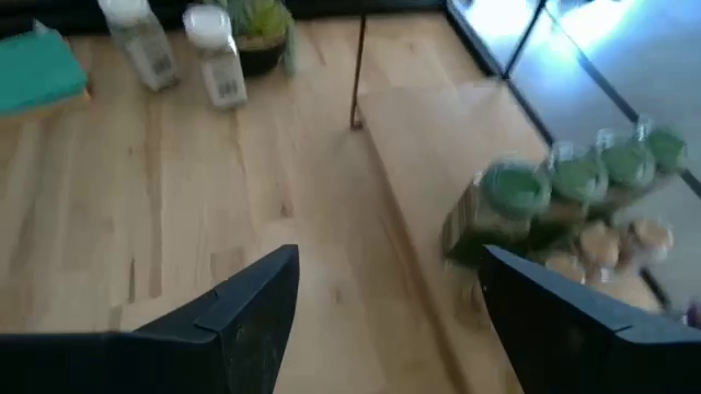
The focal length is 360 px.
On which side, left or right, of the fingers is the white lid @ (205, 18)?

left

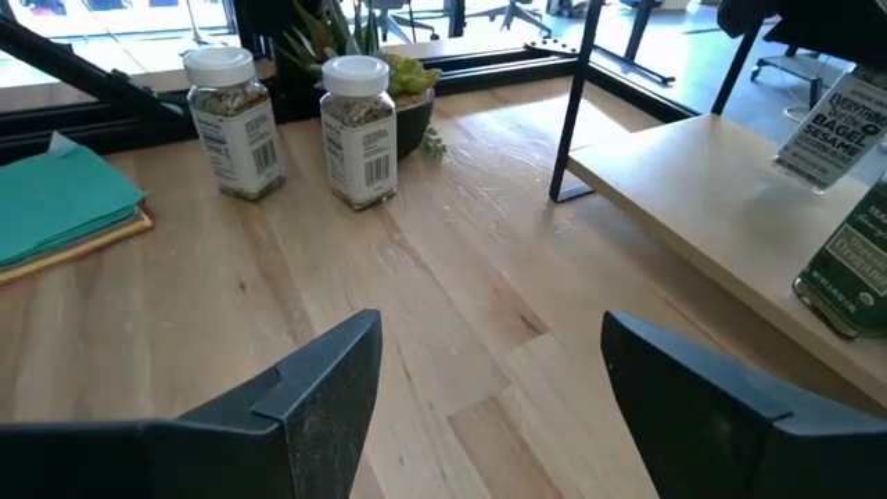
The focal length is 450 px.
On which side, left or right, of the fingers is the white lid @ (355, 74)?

left

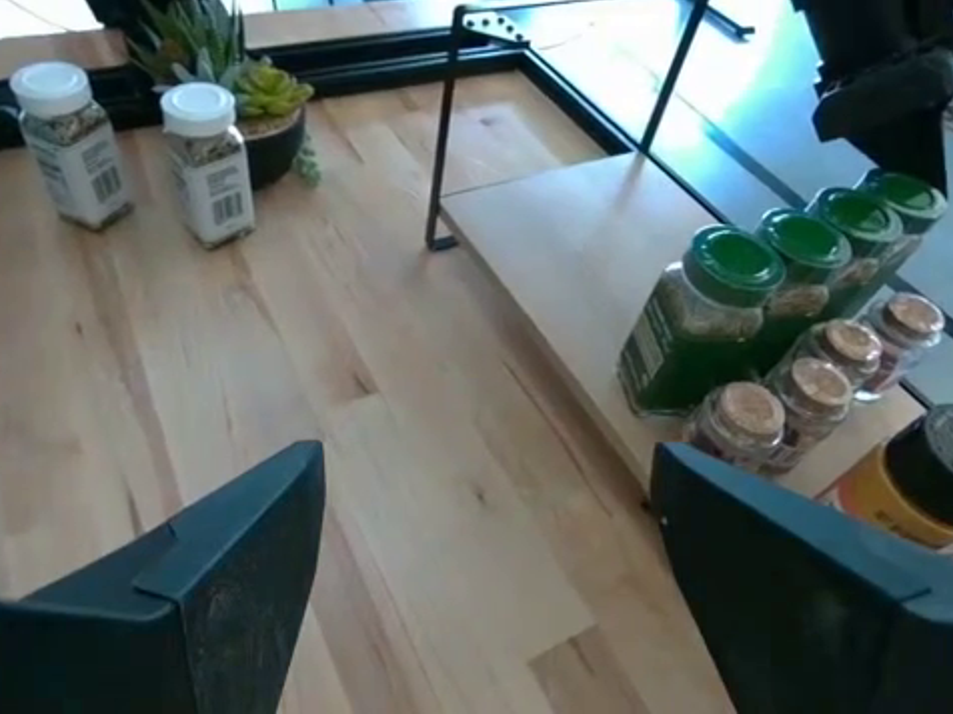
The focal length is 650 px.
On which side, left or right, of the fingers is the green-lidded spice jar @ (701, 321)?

right

